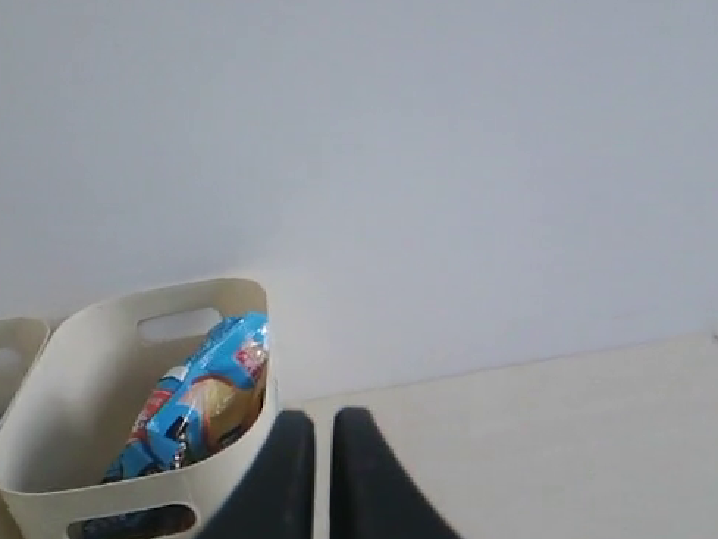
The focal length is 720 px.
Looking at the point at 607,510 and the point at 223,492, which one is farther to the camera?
the point at 607,510

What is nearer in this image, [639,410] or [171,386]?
[171,386]

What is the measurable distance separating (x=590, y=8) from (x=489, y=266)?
0.732 ft

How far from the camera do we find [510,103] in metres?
0.581

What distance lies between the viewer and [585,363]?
0.694 m

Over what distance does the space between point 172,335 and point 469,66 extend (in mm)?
345

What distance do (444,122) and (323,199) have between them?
4.57 inches

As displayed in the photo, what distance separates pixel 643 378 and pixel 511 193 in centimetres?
20.9

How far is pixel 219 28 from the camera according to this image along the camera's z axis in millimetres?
534

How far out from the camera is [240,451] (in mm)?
427

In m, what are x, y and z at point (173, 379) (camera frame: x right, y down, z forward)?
(-0.116, 0.069, 0.449)

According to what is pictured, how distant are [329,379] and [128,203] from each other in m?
0.249

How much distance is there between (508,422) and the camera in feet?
2.075

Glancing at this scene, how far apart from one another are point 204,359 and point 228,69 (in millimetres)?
226

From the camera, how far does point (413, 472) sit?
1.946 ft

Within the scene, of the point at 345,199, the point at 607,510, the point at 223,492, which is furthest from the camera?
the point at 345,199

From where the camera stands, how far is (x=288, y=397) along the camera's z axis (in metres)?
0.696

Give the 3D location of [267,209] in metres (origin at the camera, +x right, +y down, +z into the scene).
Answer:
(-0.077, -0.051, 0.606)

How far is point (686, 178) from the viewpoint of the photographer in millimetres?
625

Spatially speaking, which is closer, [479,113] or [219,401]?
[219,401]

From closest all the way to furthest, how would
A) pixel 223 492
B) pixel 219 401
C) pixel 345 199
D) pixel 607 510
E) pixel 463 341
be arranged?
pixel 223 492 → pixel 219 401 → pixel 607 510 → pixel 345 199 → pixel 463 341

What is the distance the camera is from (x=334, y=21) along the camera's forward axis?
0.540 metres

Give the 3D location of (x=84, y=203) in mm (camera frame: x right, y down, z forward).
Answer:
(-227, -55, 590)
